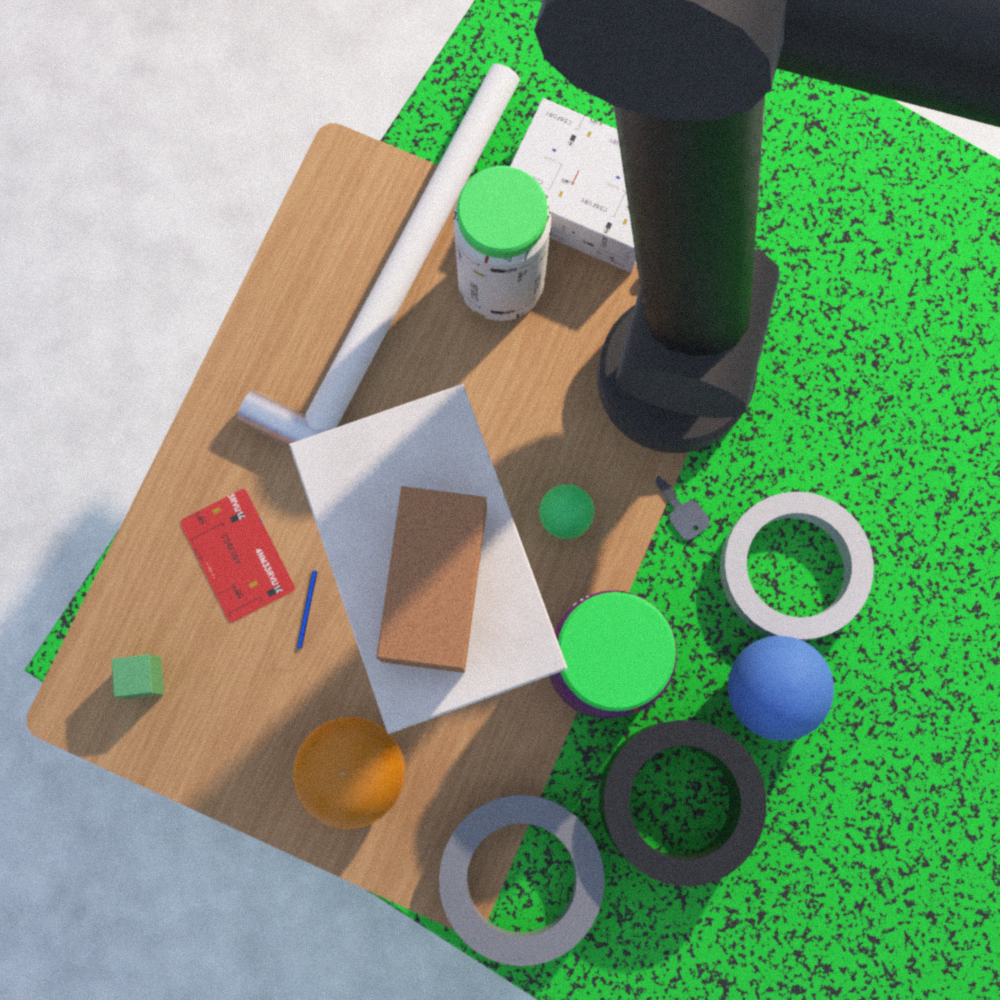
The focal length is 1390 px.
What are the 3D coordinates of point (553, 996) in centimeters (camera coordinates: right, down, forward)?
(3.7, 34.6, 97.0)

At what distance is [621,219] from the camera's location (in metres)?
1.02

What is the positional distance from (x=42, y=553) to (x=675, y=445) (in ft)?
3.10

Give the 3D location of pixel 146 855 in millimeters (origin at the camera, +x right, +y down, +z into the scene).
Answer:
(-407, 409, 1599)

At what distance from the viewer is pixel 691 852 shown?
987 millimetres

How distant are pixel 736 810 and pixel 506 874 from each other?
0.552 feet

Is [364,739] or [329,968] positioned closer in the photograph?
[364,739]

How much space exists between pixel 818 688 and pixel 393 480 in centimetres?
35.4

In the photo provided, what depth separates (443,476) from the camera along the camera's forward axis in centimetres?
76.6

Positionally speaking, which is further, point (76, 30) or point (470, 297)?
point (76, 30)

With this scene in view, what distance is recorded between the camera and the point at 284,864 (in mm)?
1598

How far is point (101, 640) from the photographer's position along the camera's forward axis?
1012 mm

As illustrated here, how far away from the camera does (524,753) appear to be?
3.276ft

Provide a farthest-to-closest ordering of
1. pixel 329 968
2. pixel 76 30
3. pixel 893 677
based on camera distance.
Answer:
pixel 76 30, pixel 329 968, pixel 893 677

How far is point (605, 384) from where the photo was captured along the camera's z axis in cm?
101.2

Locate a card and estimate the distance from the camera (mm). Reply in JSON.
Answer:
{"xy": [237, 555], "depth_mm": 1022}

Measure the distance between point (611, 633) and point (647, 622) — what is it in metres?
0.03

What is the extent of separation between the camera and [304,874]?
5.238 ft
